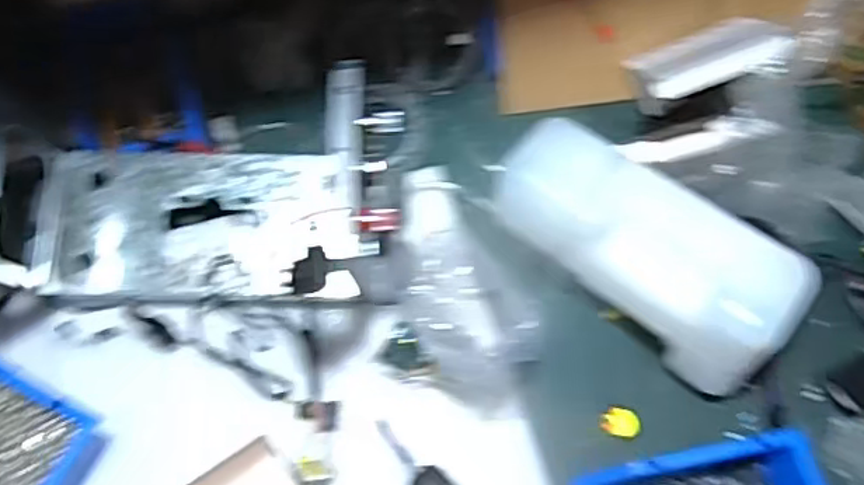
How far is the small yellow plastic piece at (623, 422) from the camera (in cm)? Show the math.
Edge pixels: (599, 422), (641, 422)
True size ≈ 3.7 cm
Size in the image = 641 - 599 = 42 px
Focal length ≈ 780 px
Distance from the camera = focal length × true size / size in the image = 780 × 3.7 / 42 = 68.7 cm
